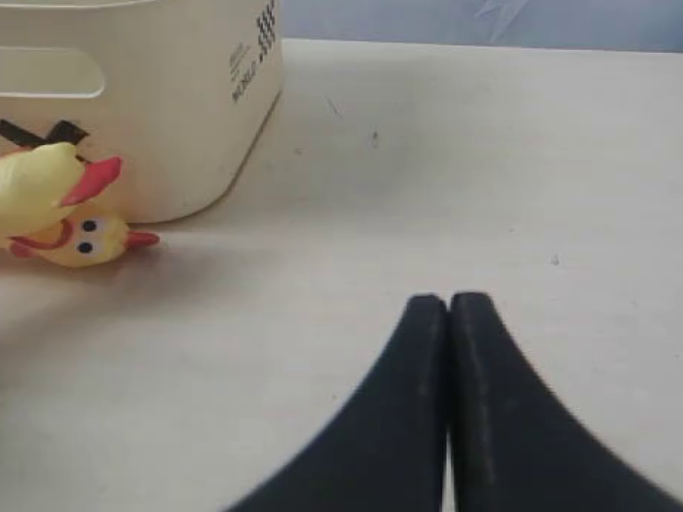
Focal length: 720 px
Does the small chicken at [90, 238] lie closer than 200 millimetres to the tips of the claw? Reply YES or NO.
NO.

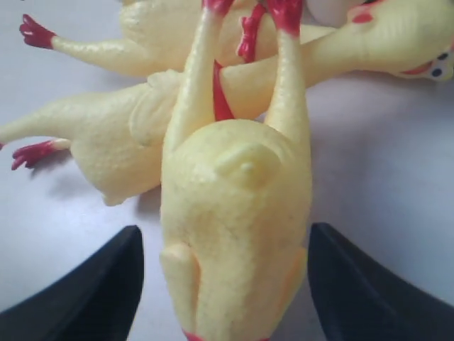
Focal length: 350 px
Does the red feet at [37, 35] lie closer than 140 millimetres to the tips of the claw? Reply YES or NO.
NO.

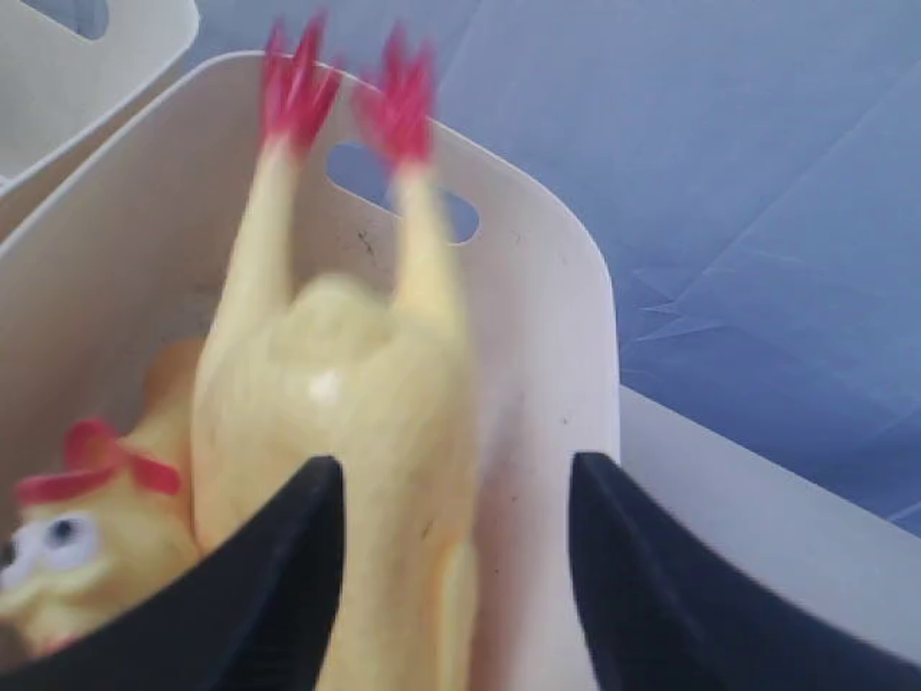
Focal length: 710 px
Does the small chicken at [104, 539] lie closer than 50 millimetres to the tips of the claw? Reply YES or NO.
NO.

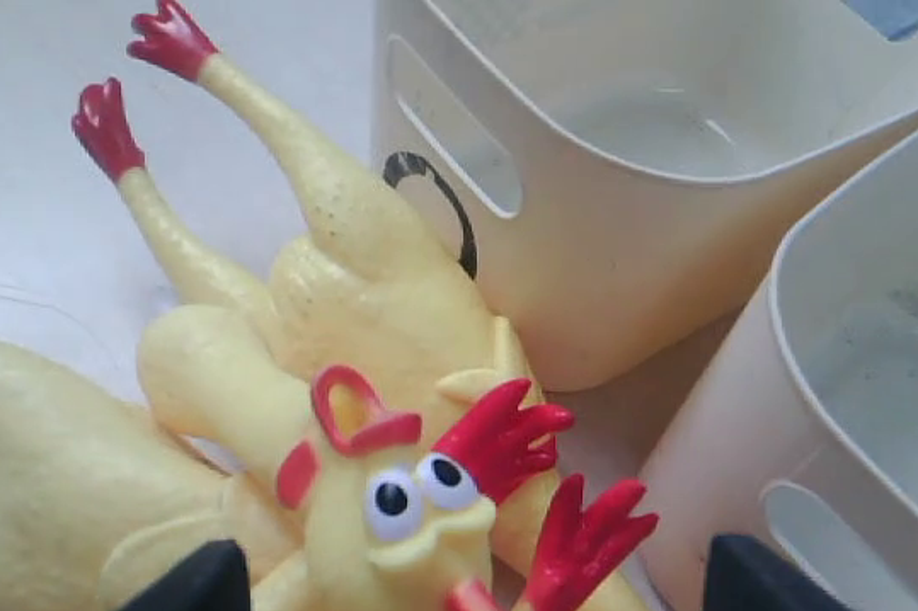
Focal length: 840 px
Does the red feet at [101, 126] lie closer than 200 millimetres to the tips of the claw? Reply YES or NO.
NO.

